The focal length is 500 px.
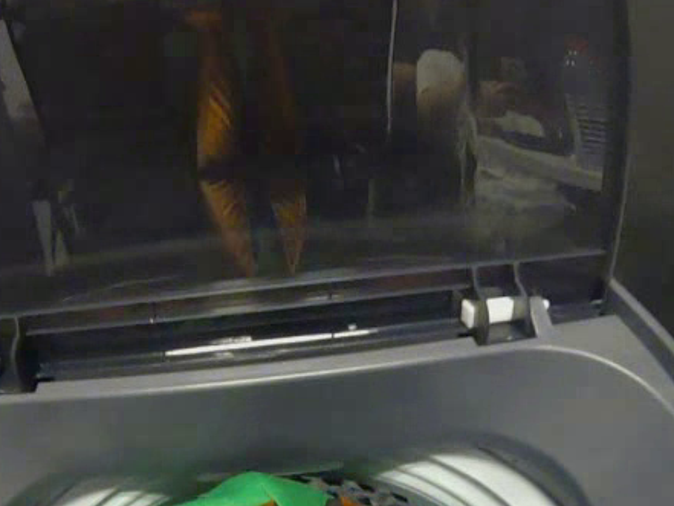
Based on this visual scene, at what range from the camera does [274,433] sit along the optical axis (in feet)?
0.679

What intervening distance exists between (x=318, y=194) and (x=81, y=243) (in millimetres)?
111

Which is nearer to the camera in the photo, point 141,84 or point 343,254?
point 141,84

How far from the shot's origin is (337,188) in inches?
8.42

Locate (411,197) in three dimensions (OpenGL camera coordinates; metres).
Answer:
(0.033, 0.029, -0.221)

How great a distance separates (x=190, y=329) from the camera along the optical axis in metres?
0.219

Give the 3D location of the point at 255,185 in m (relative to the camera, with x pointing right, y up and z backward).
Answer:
(-0.034, 0.033, -0.208)

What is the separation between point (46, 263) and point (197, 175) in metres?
0.090

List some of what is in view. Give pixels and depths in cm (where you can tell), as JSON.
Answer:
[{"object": "grey top-loading washing machine", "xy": [661, 473], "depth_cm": 15.4}, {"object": "smoky see-through plastic lid", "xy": [234, 92]}]

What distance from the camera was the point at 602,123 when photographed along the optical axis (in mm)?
212

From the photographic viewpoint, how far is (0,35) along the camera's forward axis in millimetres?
152

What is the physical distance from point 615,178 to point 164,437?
0.260 meters

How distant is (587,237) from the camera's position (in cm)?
23.9

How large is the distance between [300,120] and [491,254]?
0.116 m

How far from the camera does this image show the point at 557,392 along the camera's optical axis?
20.7 cm

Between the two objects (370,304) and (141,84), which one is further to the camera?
(370,304)

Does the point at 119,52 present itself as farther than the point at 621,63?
No

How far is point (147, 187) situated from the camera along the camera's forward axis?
20.1 centimetres
